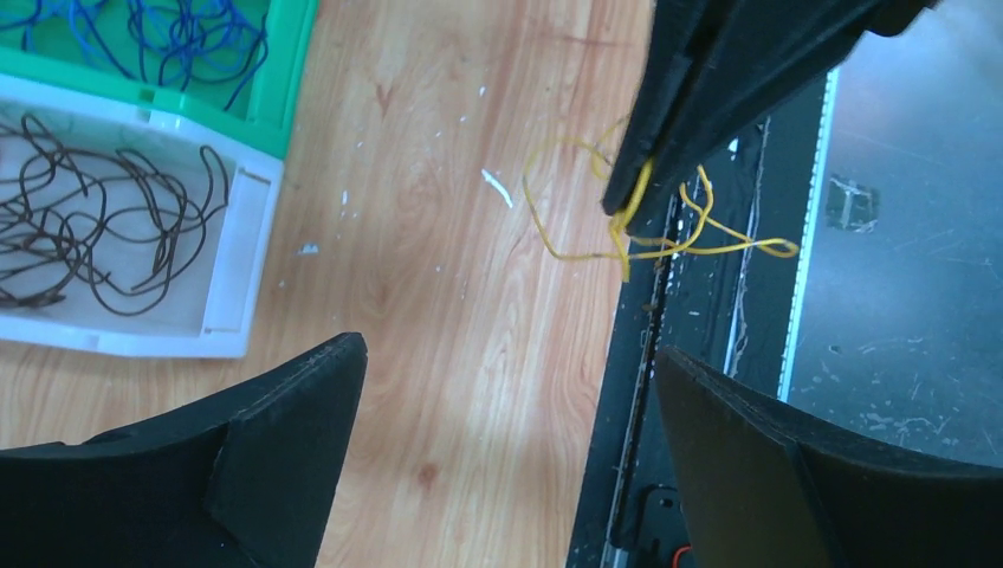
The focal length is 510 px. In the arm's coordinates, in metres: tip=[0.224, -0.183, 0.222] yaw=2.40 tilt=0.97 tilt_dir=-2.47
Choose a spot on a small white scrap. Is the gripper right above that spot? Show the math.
Small white scrap: at (489, 178)
Spot straight below the gripper: (444, 337)
Error right in the image: about 0.029 m
Error up in the image: about 0.115 m
Image right, in the arm's axes = (cos(yaw), sin(yaw)) = (cos(2.40), sin(2.40)) = (-0.737, 0.675)
Image up, in the arm's axes = (-sin(yaw), cos(yaw)) = (-0.675, -0.737)
Move = error right * image right + error up * image up = 0.029 * (-0.737, 0.675) + 0.115 * (-0.675, -0.737) = (-0.099, -0.065) m
New position = tip + move = (0.224, -0.183) + (-0.099, -0.065) = (0.125, -0.248) m
Distance to move = sqrt((-0.099)^2 + (-0.065)^2) = 0.118 m
Lined up (within 0.02 m)? 0.118 >= 0.02, so no
